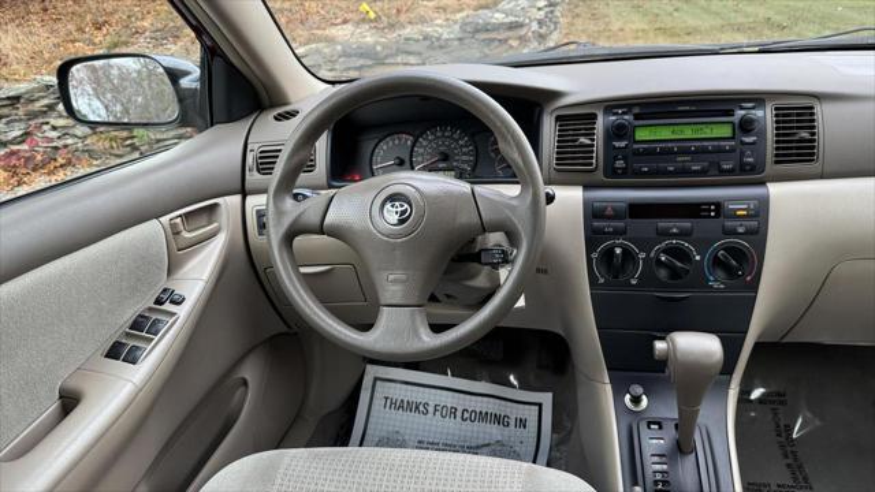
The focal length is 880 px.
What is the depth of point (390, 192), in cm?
105.9
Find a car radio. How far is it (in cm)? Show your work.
Pixel: (685, 138)
Edges: (604, 142), (764, 135)
Apparent size = sqrt((764 - 604)^2 + (142 - 135)^2) = 160 px
Physical size: about 22.0 cm
Distance from the camera = focal length * physical size / apparent size = 880 * 22.0 / 160 = 121.0 cm
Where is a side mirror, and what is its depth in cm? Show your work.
Pixel: (126, 89)
Edges: (58, 88), (196, 92)
Apparent size = sqrt((196 - 58)^2 + (92 - 88)^2) = 138 px
Physical size: about 20.3 cm
Distance from the camera = focal length * physical size / apparent size = 880 * 20.3 / 138 = 129.4 cm
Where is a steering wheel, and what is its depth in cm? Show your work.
Pixel: (406, 224)
Edges: (300, 315), (518, 126)
Apparent size = sqrt((518 - 300)^2 + (315 - 126)^2) = 289 px
Physical size: about 34.5 cm
Distance from the camera = focal length * physical size / apparent size = 880 * 34.5 / 289 = 105.1 cm
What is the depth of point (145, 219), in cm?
116.8
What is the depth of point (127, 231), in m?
1.14
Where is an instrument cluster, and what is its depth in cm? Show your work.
Pixel: (420, 145)
Edges: (332, 145), (535, 145)
Apparent size = 535 - 332 = 203 px
Physical size: about 30.4 cm
Distance from the camera = focal length * physical size / apparent size = 880 * 30.4 / 203 = 131.8 cm
